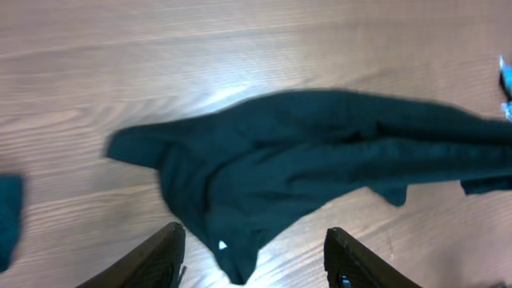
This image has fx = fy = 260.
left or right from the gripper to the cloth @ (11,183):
left
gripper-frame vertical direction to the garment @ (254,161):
down
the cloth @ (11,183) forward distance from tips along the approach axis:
20.4 centimetres
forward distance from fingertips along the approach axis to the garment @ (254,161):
28.9 centimetres
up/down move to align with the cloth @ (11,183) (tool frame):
11.9 centimetres down
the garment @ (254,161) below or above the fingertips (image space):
above
